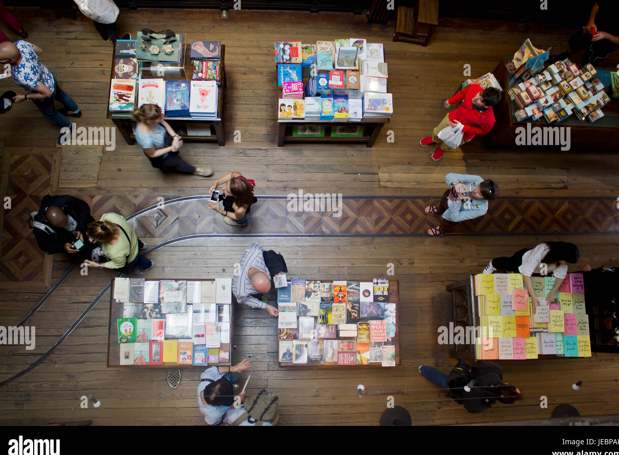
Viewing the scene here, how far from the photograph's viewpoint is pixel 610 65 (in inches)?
261

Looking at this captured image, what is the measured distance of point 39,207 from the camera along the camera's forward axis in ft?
17.9

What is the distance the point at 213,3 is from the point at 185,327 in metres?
5.28

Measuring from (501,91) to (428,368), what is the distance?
13.8ft

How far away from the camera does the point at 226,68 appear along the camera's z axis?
20.5 ft

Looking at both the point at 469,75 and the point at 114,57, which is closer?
the point at 114,57

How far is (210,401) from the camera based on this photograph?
4.16 m

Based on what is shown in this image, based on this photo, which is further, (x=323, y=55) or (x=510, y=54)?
(x=510, y=54)

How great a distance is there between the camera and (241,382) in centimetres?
505

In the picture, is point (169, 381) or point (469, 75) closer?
point (169, 381)

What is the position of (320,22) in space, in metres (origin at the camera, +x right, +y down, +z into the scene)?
(0.20, -3.53, 6.57)

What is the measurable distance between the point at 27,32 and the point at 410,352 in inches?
303

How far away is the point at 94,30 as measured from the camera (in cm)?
625

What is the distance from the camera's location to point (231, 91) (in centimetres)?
617

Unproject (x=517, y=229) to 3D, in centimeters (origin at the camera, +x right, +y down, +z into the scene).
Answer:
(321, 3, 585)

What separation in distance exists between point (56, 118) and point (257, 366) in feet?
14.9

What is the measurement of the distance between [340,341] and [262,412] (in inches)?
46.8

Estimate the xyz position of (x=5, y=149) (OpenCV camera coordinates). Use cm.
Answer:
(-448, -115, 569)

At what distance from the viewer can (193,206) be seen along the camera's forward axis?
222 inches

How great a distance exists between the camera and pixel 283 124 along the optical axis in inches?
215

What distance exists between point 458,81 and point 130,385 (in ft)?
22.4
